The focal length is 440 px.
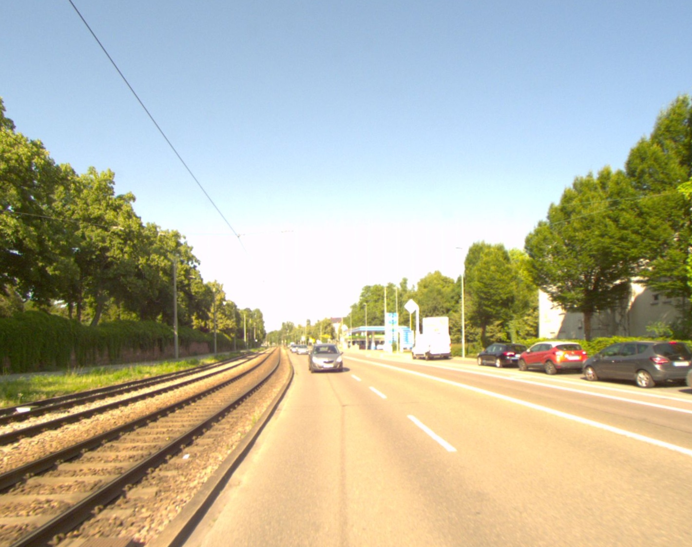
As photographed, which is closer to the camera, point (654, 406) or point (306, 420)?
point (306, 420)

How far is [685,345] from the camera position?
18.2 meters

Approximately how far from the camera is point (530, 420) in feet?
28.6

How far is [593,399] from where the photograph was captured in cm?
1273

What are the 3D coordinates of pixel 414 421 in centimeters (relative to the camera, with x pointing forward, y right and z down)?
(889, 141, 310)

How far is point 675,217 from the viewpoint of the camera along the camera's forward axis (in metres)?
18.6

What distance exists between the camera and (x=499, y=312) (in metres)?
35.2

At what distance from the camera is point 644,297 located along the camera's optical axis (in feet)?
96.7

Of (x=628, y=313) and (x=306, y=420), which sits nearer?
(x=306, y=420)

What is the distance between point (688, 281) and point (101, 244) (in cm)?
3674

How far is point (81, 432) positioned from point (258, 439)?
12.6ft

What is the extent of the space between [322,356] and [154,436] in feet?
49.5

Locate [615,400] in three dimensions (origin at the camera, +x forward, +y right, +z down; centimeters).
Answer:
(1272, 777, 372)

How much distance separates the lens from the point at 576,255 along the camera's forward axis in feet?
83.1

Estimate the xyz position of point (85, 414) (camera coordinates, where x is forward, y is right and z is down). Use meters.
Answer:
(11.00, -6.90, 3.71)

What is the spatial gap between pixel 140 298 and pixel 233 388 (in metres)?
26.4

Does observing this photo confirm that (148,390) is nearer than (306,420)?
No

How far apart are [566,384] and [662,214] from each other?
7.75m

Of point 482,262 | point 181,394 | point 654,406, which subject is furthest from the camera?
point 482,262

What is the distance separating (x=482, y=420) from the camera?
8964mm

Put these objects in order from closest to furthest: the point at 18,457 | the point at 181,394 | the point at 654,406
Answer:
the point at 18,457
the point at 654,406
the point at 181,394

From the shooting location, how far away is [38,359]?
22083mm

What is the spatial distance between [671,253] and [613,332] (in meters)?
13.4
